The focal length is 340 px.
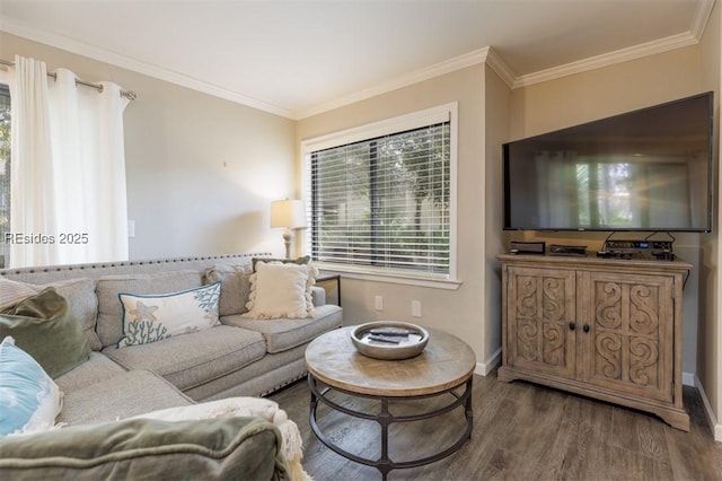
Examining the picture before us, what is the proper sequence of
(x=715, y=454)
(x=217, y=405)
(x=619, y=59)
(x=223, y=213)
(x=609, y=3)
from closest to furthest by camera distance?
(x=217, y=405) → (x=715, y=454) → (x=609, y=3) → (x=619, y=59) → (x=223, y=213)

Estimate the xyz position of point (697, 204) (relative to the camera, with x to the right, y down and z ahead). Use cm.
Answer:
(185, -19, 187)

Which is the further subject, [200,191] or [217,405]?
[200,191]

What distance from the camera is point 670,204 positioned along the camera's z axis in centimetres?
197

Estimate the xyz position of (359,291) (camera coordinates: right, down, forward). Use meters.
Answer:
(-0.02, 0.50, 3.34)

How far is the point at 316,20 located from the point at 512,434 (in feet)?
8.81

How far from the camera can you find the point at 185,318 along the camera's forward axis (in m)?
2.13

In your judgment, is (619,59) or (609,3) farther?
(619,59)

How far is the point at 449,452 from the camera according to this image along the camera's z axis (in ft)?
5.17

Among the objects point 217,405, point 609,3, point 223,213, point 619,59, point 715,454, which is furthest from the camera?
point 223,213

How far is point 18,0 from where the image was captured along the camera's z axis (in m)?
1.92

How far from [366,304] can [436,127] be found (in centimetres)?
172

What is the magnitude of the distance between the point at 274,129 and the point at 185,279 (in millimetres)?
1952

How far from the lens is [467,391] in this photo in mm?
1720

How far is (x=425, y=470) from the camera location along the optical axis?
1581 millimetres

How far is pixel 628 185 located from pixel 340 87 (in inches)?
93.3

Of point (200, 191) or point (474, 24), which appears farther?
point (200, 191)

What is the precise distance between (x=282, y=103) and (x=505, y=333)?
2.99 metres

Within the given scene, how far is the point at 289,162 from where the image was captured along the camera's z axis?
379 centimetres

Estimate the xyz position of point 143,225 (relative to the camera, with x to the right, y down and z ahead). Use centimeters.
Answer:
(-172, -12, 270)

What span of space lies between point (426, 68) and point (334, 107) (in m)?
1.08

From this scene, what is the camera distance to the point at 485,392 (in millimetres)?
2344

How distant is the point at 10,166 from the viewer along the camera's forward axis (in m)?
2.12
